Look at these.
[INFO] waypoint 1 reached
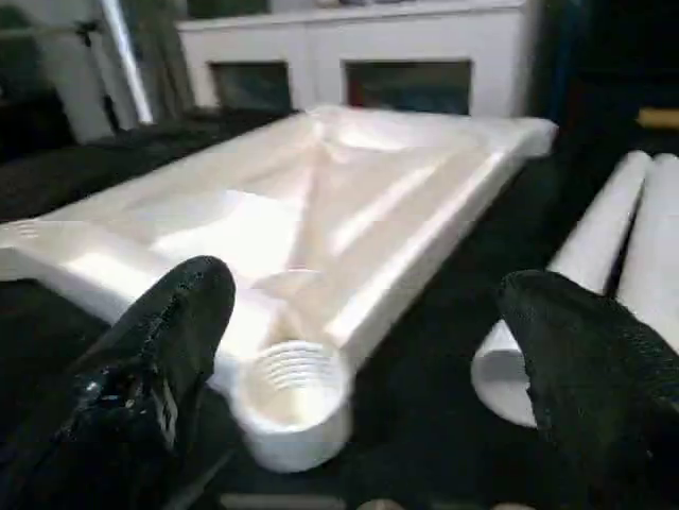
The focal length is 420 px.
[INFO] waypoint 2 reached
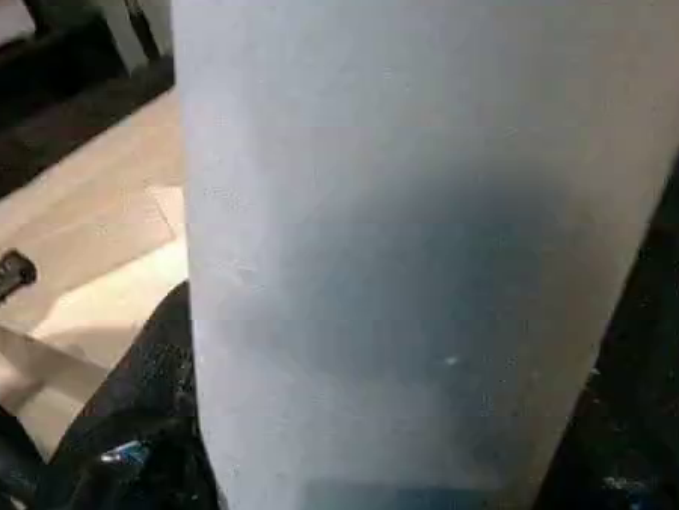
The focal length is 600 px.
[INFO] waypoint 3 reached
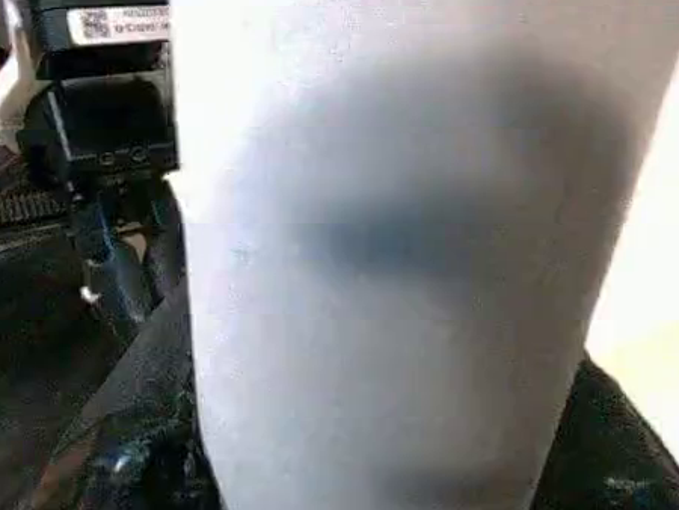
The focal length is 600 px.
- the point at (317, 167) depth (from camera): 4.9 centimetres.
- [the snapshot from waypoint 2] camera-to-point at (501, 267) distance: 5.0 centimetres.
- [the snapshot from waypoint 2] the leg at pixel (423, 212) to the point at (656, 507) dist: 4.5 centimetres.
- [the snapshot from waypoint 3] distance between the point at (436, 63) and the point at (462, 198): 1.1 centimetres.
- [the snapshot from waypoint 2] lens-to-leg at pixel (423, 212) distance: 4.7 centimetres.
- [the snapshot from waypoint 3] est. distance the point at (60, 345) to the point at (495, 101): 19.9 centimetres.
